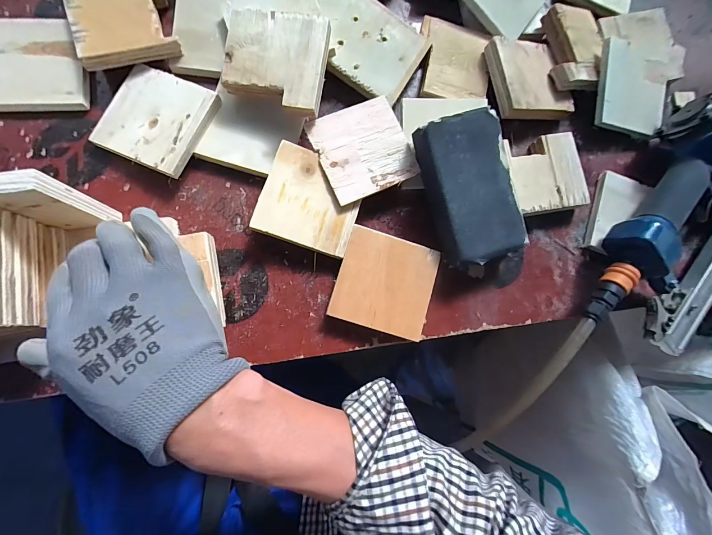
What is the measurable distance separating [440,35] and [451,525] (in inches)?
17.32

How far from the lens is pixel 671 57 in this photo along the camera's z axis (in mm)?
361

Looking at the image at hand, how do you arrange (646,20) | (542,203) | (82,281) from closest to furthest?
1. (82,281)
2. (542,203)
3. (646,20)

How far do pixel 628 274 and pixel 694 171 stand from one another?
0.128m

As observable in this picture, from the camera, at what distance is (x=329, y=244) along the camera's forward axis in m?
0.300

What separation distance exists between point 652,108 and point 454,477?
426mm

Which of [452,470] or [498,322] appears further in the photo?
[498,322]

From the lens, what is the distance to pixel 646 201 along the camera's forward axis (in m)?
0.331

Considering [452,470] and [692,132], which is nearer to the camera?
[452,470]

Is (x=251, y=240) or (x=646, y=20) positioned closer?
(x=251, y=240)

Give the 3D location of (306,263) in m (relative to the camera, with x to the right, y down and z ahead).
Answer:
(-0.048, -0.004, 0.314)

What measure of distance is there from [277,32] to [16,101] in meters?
0.253

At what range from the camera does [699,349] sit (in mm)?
428

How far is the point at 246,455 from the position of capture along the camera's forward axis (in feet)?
0.646

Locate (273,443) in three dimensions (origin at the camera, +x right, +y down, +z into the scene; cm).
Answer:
(-5.3, 11.2, 20.4)

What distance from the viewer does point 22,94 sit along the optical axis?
29.8 centimetres

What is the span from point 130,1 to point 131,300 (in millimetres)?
304

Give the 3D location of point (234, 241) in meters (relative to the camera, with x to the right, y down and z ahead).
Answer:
(-0.117, -0.025, 0.309)

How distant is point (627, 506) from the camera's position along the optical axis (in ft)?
1.183

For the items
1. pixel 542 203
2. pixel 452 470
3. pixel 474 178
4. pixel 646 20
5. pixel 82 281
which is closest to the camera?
pixel 82 281

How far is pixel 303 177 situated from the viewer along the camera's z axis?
300mm

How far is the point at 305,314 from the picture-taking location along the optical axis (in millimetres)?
307

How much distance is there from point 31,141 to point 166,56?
0.150 m
